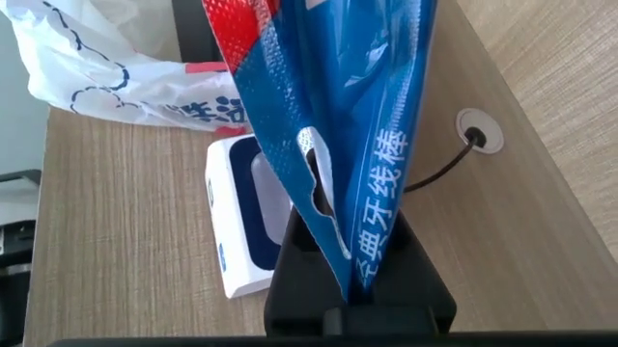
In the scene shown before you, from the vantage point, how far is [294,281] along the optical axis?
7.3 centimetres

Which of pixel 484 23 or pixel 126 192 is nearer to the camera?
pixel 126 192

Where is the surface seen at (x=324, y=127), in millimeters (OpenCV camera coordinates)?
(3, -9, 62)

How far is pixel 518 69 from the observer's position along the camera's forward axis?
14.90 inches

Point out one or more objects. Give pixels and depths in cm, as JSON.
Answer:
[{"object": "pouch", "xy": [333, 125], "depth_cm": 6.3}, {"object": "scanner", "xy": [245, 226], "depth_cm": 17.7}]

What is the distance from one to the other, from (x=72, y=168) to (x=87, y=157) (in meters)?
0.012

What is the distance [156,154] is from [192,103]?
62mm

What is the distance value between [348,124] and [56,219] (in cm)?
23.2

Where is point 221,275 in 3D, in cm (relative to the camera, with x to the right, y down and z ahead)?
(-6.0, 7.1, 21.8)

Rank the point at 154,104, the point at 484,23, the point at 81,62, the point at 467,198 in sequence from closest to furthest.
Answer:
the point at 81,62 < the point at 154,104 < the point at 467,198 < the point at 484,23

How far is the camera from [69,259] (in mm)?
200

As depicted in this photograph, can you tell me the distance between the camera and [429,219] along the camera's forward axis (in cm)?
27.9

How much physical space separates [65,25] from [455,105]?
35.4cm

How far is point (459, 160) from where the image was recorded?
0.293 m

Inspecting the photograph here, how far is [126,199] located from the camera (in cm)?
22.5

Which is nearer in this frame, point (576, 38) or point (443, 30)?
point (576, 38)

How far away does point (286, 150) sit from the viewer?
60 millimetres

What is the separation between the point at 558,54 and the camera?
0.336 meters
